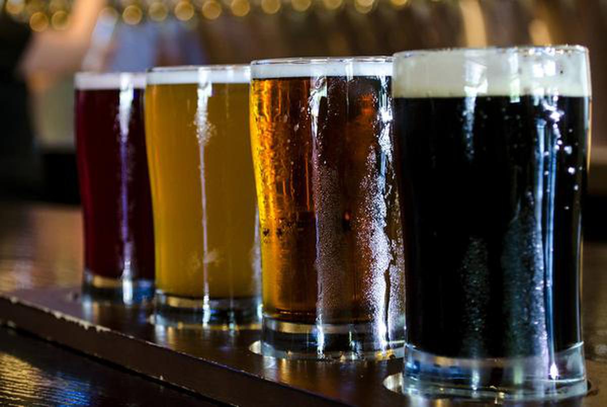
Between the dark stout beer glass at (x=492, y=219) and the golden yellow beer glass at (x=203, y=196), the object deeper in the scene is the golden yellow beer glass.
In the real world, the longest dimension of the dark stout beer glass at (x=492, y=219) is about 0.11 m.
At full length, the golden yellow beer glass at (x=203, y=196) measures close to 0.10 m.
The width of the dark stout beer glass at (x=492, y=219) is 0.05 m.
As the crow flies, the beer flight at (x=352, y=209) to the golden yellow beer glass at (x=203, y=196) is 0.09 m.
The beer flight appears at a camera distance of 0.63 m.
